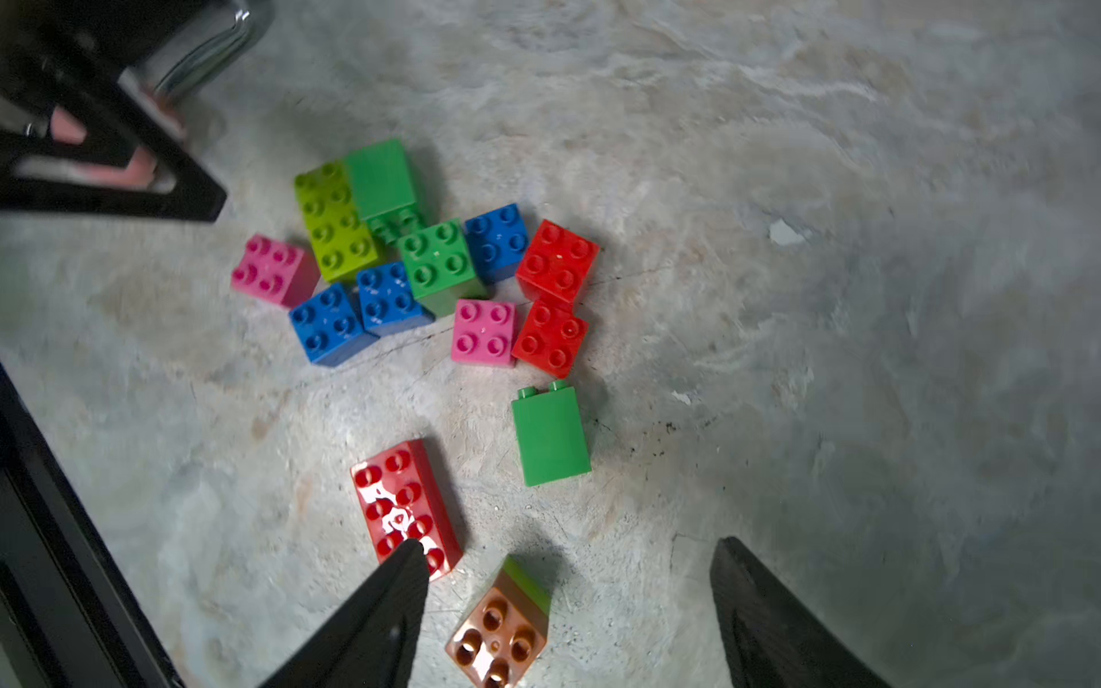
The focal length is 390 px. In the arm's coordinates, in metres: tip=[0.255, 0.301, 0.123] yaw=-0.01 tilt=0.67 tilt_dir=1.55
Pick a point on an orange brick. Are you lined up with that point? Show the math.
Orange brick: pixel (498, 634)
Spot straight below the gripper: (561, 488)
Error right in the picture ≈ -0.027 m
Error up in the picture ≈ -0.049 m
Picture right, in the arm's axes = (cos(yaw), sin(yaw)) = (cos(-0.01), sin(-0.01)) = (1.000, -0.010)
Picture up, in the arm's axes = (-sin(yaw), cos(yaw)) = (0.010, 1.000)
Move = error right × picture right + error up × picture up = -0.027 × (1.000, -0.010) + (-0.049) × (0.010, 1.000) = (-0.027, -0.049) m
New position = tip + move = (0.255, 0.301) + (-0.027, -0.049) = (0.228, 0.252) m
Distance to move = √((-0.027)² + (-0.049)²) = 0.056 m
Lined up (within 0.02 m)? 0.056 ≥ 0.02, so no
